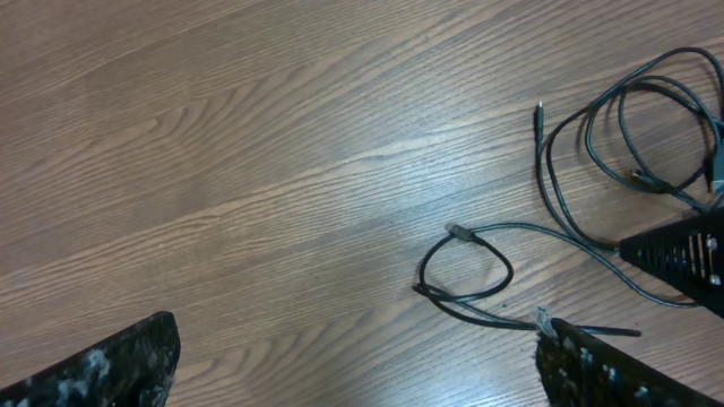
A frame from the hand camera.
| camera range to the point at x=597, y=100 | 383 mm. |
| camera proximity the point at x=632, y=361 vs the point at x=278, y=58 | The point at x=632, y=361. |
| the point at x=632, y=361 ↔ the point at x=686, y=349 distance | 414 mm. |
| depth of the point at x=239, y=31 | 429 mm. |
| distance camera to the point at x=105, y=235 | 426 mm. |
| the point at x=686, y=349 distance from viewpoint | 363 mm. |
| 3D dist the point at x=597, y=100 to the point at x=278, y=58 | 351 mm. |
